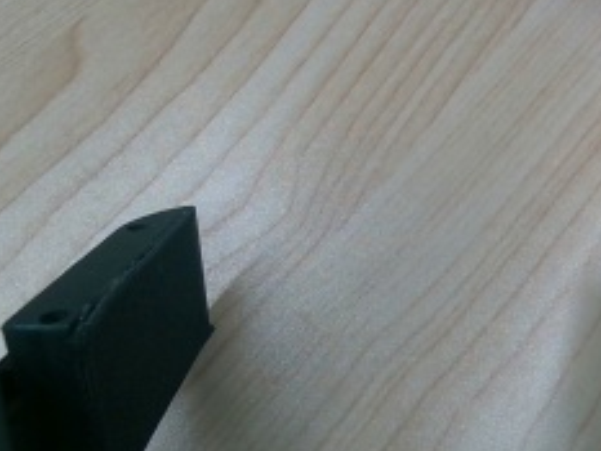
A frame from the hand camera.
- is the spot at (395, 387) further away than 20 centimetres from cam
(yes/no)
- No
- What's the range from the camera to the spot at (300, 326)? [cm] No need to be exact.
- 10 centimetres
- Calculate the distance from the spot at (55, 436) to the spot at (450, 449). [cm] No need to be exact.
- 6 centimetres
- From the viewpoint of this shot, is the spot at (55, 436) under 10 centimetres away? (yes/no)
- Yes
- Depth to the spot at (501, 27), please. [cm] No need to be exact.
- 13 centimetres
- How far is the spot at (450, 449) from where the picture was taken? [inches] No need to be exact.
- 4 inches
